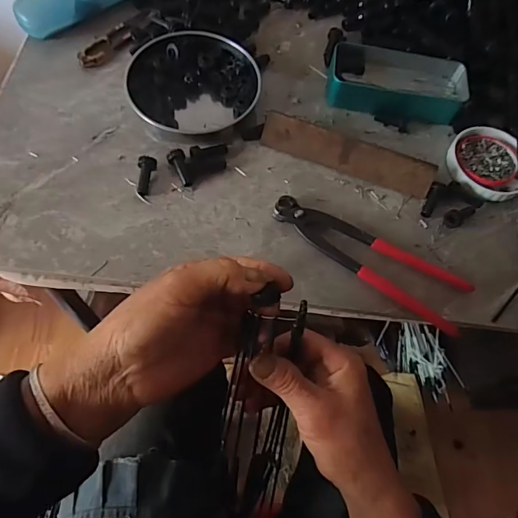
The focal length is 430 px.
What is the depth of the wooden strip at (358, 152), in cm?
44.0
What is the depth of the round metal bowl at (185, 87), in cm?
46.3
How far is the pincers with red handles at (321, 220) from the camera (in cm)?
40.0
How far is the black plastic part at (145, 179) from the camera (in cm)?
41.5
